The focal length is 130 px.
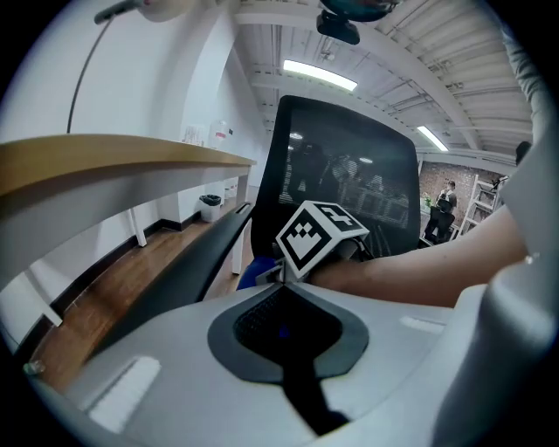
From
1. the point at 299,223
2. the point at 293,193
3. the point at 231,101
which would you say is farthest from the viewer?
the point at 231,101

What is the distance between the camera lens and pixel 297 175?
288 mm

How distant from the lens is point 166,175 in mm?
138

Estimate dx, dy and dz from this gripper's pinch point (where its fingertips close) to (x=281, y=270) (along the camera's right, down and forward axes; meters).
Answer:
(-0.005, 0.016, 0.066)

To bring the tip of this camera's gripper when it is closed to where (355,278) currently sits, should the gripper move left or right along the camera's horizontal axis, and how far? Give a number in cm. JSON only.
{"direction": "right", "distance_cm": 7.0}

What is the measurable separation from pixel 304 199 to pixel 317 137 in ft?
0.563

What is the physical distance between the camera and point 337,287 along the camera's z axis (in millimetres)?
123

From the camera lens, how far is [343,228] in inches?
5.08

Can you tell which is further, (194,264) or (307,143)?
(307,143)

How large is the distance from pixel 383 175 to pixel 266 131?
582.9 centimetres

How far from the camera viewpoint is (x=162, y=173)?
130 millimetres

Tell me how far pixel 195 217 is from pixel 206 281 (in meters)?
1.614

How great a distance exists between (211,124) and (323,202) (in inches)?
82.72

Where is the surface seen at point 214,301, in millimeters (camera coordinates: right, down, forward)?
(-44, 55, 75)

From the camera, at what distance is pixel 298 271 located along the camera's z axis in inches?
5.34

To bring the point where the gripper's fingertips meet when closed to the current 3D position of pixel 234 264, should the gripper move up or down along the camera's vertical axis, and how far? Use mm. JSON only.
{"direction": "down", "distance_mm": 251}

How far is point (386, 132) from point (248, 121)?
12.581ft

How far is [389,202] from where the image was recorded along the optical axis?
305 millimetres

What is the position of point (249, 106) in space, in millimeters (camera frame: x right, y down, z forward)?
(-793, -2970, 2773)

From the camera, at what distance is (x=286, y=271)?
0.168 meters

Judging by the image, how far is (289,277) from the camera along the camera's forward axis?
162 mm

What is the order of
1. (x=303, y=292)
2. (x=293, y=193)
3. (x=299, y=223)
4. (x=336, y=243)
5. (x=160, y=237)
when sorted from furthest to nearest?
(x=160, y=237) > (x=293, y=193) > (x=299, y=223) > (x=336, y=243) > (x=303, y=292)

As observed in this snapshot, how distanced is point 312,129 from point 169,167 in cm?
32.7

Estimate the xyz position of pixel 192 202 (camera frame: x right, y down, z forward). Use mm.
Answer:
(-964, -191, 1299)

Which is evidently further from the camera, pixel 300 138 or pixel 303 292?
pixel 300 138

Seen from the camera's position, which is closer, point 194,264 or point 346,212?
point 194,264

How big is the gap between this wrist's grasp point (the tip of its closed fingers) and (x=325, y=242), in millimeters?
50
